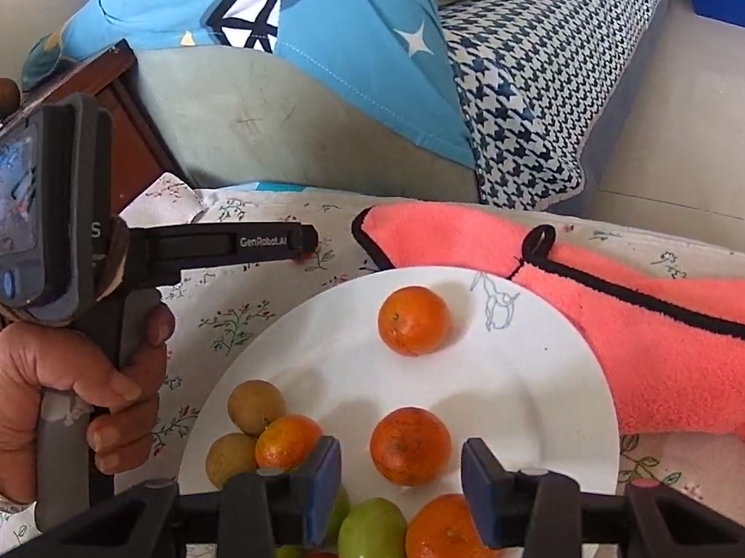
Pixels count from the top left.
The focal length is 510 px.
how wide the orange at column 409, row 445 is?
3.1 cm

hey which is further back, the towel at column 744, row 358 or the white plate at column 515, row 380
The white plate is deeper.

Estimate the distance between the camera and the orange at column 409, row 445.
The orange at column 409, row 445 sits about 19.0 cm away.

